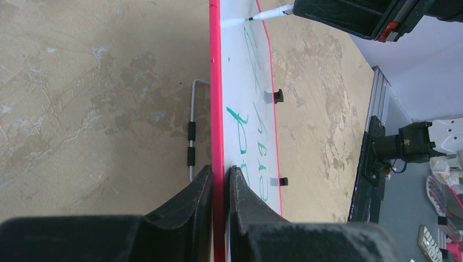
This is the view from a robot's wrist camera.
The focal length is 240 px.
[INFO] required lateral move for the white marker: Right.
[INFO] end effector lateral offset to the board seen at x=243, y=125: 1.5cm right.
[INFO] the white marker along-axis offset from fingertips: 17.4cm.
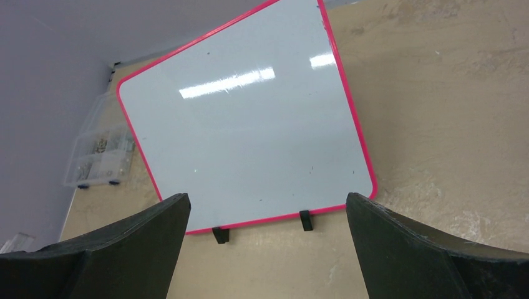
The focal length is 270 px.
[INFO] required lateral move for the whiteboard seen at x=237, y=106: Left.
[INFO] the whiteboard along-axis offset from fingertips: 22.0cm.
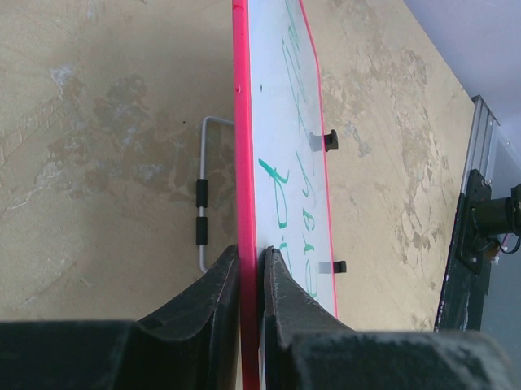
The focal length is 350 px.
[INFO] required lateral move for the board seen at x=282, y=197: Right.
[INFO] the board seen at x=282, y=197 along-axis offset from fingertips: 4.3cm.
